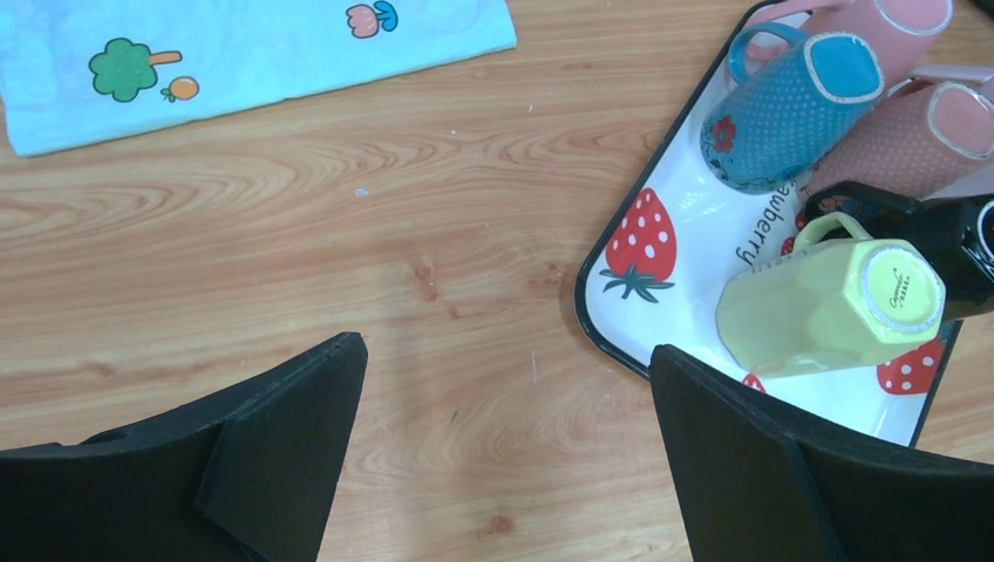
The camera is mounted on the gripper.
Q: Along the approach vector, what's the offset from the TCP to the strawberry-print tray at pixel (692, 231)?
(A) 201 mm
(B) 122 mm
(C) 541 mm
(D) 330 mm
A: (A) 201 mm
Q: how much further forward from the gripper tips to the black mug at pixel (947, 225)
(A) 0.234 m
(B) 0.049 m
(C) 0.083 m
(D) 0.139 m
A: (D) 0.139 m
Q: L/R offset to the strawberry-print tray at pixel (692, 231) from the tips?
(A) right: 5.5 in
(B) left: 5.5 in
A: (A) right: 5.5 in
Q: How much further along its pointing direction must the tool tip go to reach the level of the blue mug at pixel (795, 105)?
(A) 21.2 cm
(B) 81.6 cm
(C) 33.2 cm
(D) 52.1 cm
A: (A) 21.2 cm
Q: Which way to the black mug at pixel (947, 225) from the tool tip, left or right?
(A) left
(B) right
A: (B) right
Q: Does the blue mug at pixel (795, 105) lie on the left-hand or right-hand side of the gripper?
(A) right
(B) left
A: (A) right
